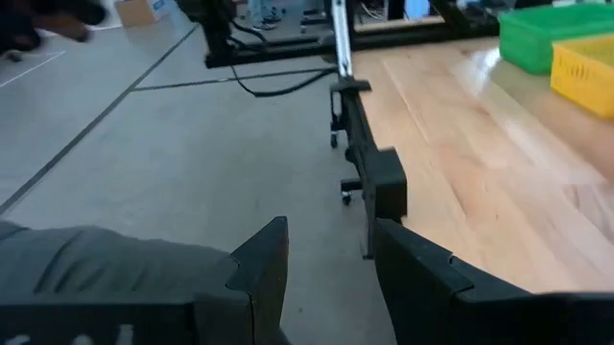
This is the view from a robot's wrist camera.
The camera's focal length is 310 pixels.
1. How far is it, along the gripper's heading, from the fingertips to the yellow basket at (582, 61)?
About 27.5 cm
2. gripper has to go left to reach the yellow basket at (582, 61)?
No
